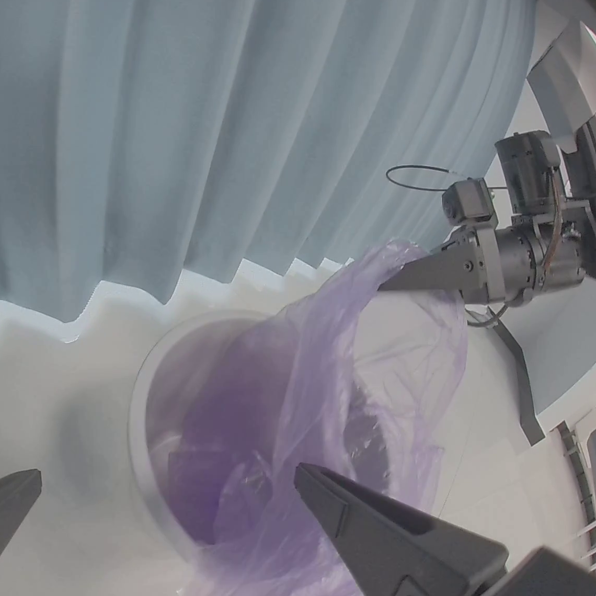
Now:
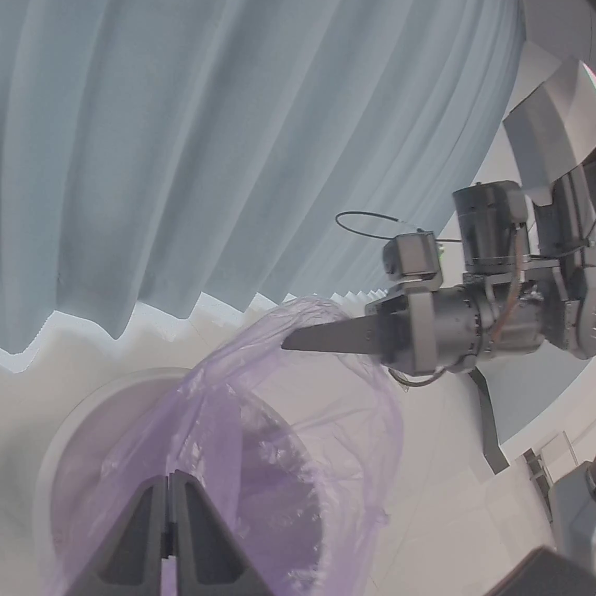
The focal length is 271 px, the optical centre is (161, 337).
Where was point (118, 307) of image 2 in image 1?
[166, 271]
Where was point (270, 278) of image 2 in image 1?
[307, 242]
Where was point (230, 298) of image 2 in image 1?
[270, 262]
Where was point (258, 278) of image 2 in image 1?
[296, 241]
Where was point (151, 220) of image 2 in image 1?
[197, 183]
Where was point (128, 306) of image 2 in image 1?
[176, 269]
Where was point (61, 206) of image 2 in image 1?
[106, 175]
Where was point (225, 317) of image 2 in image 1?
[264, 281]
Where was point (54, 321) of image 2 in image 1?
[102, 291]
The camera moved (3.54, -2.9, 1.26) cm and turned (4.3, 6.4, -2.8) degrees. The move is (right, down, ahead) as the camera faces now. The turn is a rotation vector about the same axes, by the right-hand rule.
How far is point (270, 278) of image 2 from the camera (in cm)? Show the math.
Same point in image 1: (307, 242)
Lens distortion: too large to triangulate
Depth ≈ 76.4 cm
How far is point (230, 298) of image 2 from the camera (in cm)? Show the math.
Same point in image 1: (270, 262)
Lens distortion: too large to triangulate
Depth ≈ 69.6 cm
